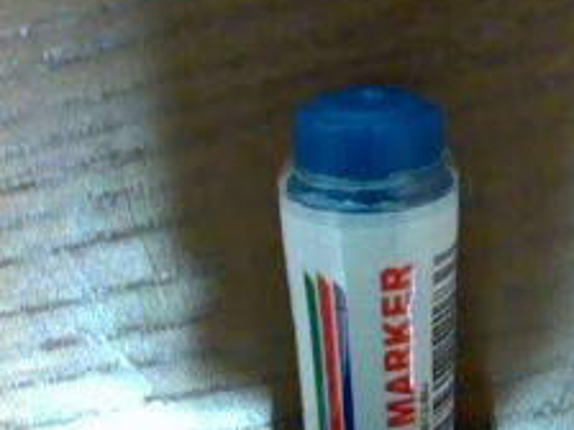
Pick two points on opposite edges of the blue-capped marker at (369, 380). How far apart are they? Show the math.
Physical size ≈ 1.4 cm
Edge pixels: (301, 380), (452, 380)
Apparent size = 452 - 301 = 151 px
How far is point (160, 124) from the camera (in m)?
0.082
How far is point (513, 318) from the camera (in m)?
0.089
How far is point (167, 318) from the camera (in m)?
0.090
